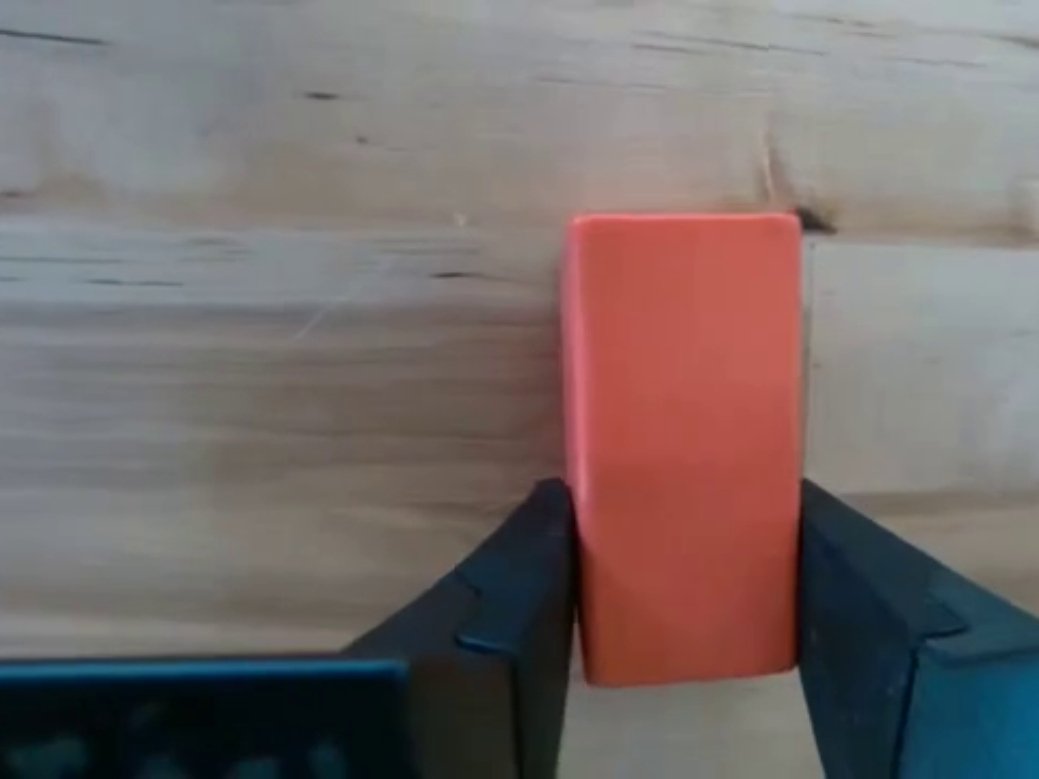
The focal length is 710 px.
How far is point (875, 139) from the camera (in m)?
0.119
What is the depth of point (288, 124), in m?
0.105
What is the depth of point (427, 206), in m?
0.109
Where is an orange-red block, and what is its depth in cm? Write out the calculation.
Location: (685, 280)
Endpoints: (682, 215), (682, 680)
Apparent size = 680 − 215 = 465 px
True size ≈ 5.9 cm
Distance from the camera = focal length × true size / apparent size = 710 × 5.9 / 465 = 9.0 cm
